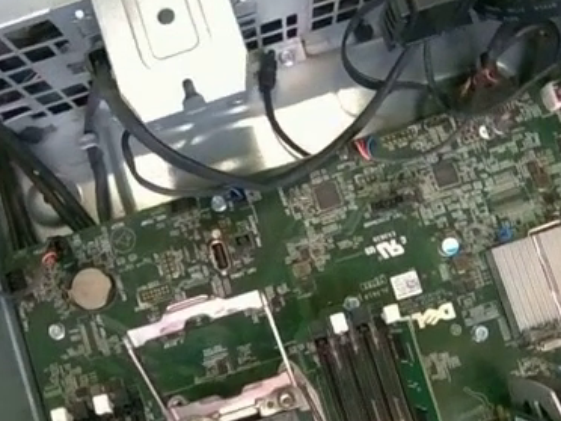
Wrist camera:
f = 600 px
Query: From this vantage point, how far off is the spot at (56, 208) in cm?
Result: roughly 30.7 centimetres
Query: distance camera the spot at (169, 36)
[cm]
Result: roughly 22.4 centimetres
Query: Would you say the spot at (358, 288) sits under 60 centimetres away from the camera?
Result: yes
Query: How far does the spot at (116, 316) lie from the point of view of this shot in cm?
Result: roughly 28.8 centimetres
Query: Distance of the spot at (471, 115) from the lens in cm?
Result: roughly 29.3 centimetres
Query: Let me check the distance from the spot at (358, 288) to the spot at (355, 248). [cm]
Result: roughly 2.0 centimetres
